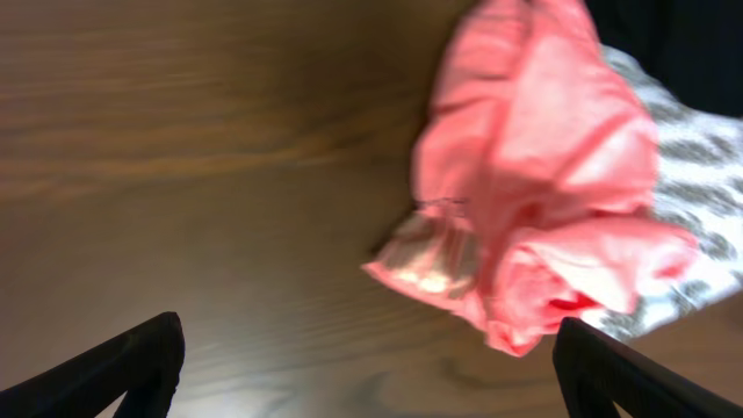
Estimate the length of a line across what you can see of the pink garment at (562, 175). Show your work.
Real size ≈ 21.8 cm
Edge pixels: (496, 347), (605, 65)
Size in the image = sqrt((605 - 496)^2 + (347 - 65)^2) = 302 px
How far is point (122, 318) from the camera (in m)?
0.279
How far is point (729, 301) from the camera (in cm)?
38.4
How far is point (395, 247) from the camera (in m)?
0.303
